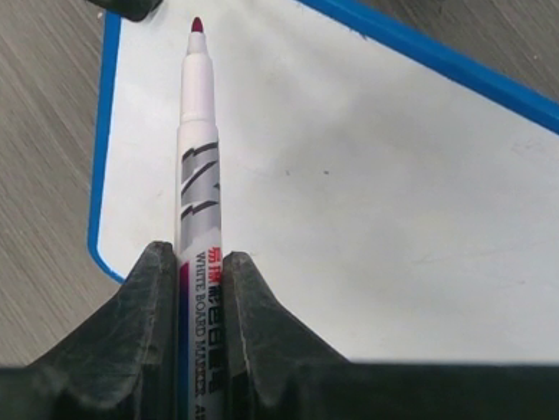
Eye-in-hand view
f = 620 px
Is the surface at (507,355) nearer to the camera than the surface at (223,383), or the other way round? The surface at (223,383).
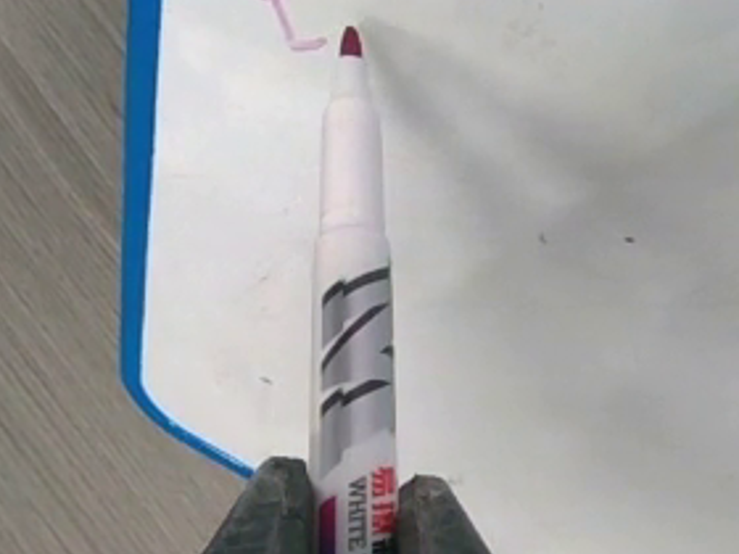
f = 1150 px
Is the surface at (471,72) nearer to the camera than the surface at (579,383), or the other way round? The surface at (471,72).
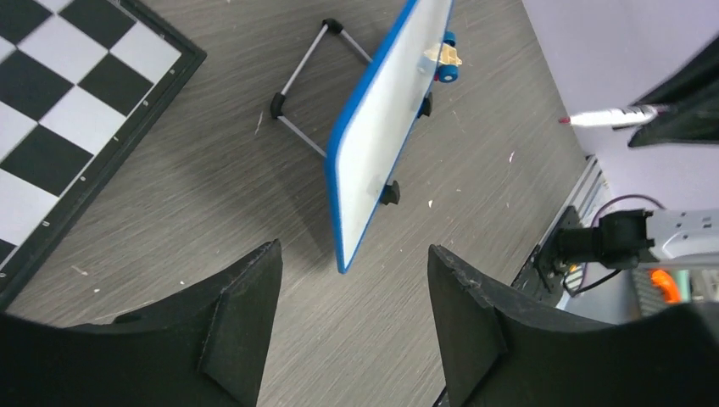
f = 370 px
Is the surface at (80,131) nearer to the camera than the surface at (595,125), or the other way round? The surface at (595,125).
